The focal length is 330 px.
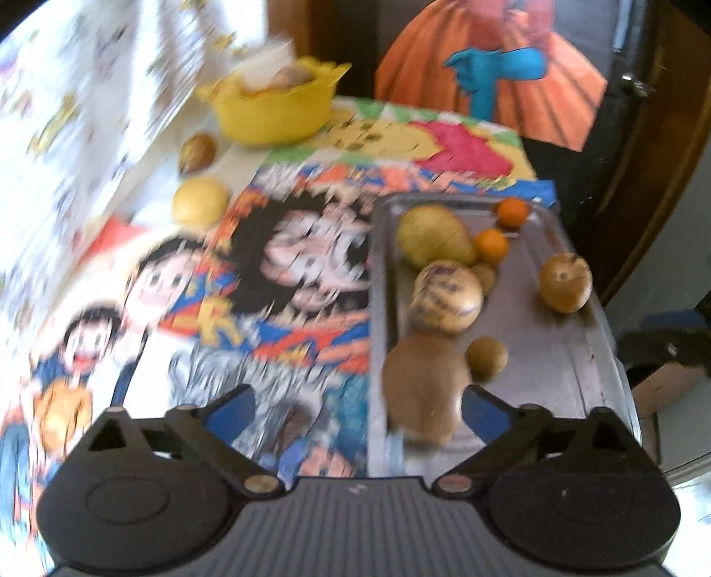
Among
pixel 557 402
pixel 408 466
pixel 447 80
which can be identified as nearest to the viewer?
pixel 408 466

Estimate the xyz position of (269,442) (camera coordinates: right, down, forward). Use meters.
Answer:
(-0.056, 0.085, 0.189)

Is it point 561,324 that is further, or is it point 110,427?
point 561,324

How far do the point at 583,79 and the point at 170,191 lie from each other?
943mm

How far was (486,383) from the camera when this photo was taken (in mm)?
221

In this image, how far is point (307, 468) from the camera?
0.584 ft

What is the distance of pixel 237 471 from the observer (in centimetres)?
6.3

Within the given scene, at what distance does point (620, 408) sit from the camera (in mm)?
188

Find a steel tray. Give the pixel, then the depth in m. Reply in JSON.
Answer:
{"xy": [555, 355], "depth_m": 0.232}

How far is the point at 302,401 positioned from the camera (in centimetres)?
20.8

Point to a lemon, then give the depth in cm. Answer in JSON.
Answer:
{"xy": [200, 202], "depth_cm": 29.0}

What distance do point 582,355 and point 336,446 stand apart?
0.211 meters

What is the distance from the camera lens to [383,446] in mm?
185

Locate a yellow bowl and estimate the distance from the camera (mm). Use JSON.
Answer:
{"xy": [272, 115], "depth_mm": 360}

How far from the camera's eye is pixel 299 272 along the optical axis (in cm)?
28.1

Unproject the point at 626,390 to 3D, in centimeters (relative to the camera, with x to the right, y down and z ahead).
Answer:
(21.3, 6.6, 19.2)

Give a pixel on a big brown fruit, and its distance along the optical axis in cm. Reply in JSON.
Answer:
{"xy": [422, 391], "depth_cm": 17.6}

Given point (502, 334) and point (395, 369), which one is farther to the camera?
point (502, 334)

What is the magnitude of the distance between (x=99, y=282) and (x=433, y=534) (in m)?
0.368

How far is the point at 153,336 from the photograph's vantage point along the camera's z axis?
0.226m

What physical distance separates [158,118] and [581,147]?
993 mm

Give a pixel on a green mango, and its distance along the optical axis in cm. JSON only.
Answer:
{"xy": [433, 235], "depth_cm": 24.8}
